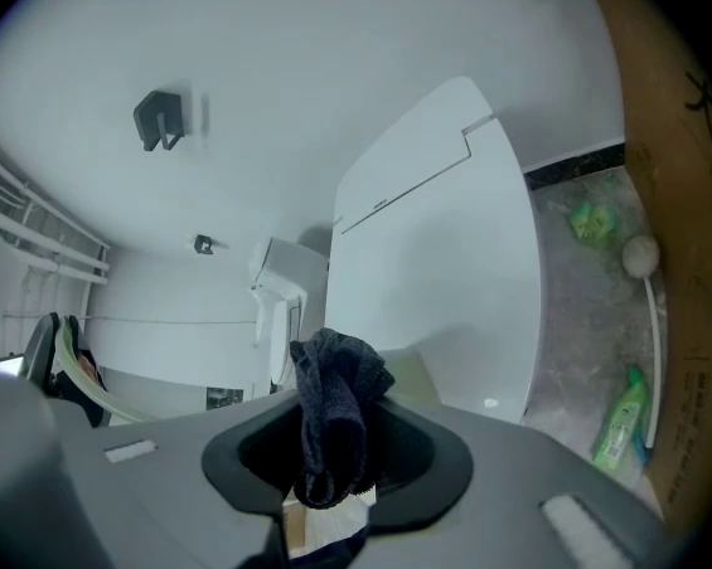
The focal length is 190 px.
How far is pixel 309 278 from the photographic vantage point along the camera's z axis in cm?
87.6

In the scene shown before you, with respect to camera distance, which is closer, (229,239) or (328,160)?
(328,160)

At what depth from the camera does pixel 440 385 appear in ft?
0.58

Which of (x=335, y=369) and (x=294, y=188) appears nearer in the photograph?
(x=335, y=369)

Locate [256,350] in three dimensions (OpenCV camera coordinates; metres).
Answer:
(-1.359, 0.904, 2.305)

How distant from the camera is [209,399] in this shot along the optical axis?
189.3cm

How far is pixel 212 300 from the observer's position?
6.793ft

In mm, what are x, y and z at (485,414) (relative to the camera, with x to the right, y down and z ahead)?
(118, 113, 130)

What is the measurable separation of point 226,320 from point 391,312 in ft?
8.53

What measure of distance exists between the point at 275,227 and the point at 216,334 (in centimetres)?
194.5

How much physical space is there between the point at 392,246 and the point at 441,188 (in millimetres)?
106

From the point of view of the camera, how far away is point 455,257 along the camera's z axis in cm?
19.6

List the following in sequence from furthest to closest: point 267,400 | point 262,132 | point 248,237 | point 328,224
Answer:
point 248,237 → point 328,224 → point 262,132 → point 267,400

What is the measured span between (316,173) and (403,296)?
58.8 centimetres

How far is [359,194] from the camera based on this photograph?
396mm

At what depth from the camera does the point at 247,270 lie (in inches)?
81.82

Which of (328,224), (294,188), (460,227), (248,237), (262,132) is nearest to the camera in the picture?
(460,227)

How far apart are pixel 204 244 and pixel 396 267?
64.15 inches

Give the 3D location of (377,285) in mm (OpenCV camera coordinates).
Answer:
(34, 1, 300)

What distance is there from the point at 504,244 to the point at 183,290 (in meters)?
2.89

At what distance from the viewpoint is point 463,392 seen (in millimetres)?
156

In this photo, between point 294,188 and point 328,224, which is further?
point 328,224

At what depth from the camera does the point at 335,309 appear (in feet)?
1.30
